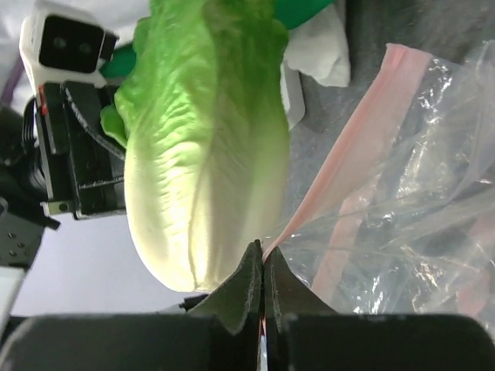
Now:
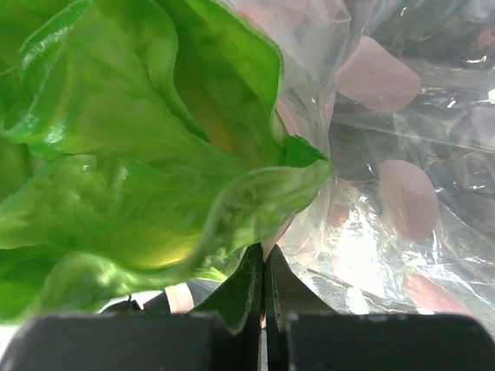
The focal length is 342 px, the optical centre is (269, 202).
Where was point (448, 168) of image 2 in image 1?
out of view
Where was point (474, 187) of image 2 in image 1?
out of view
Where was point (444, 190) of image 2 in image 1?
out of view
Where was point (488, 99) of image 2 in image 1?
out of view
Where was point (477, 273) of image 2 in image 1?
out of view
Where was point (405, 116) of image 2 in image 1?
out of view
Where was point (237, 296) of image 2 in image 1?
on the gripper
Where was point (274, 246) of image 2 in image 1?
on the gripper
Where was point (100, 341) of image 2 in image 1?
on the gripper
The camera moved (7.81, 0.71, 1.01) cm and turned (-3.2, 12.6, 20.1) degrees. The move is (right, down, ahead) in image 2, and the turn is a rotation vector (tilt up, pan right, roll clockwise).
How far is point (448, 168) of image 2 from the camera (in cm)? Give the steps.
Match in image 1: out of view, so can't triangulate
Estimated depth ≈ 12.0 cm
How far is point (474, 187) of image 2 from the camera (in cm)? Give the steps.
Match in image 1: out of view, so can't triangulate
Estimated depth ≈ 11.5 cm
